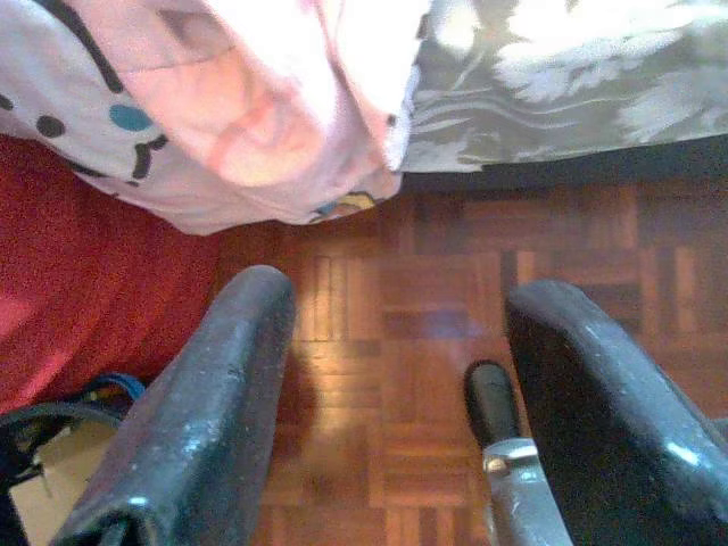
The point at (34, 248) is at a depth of 13.0 inches.
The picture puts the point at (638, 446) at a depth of 2.2 inches.
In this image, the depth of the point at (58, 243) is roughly 13.8 inches.
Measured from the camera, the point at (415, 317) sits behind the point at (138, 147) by 15.6 inches.
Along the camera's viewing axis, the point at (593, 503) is 2.6 inches out.
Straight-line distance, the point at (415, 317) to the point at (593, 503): 24.5 inches.
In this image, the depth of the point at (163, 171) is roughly 12.5 inches.
